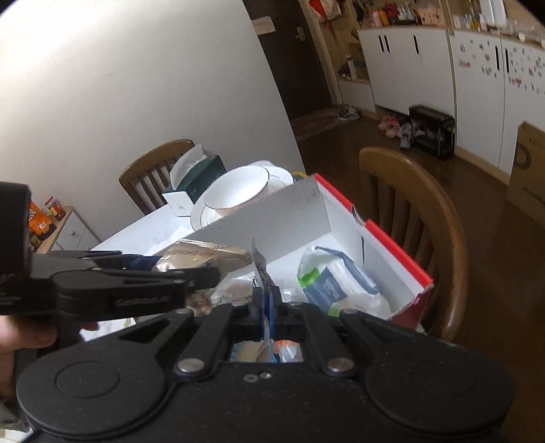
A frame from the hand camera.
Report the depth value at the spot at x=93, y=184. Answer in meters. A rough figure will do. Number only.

1.11

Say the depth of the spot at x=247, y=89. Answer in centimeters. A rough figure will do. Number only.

111

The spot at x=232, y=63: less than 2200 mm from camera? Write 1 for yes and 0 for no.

1

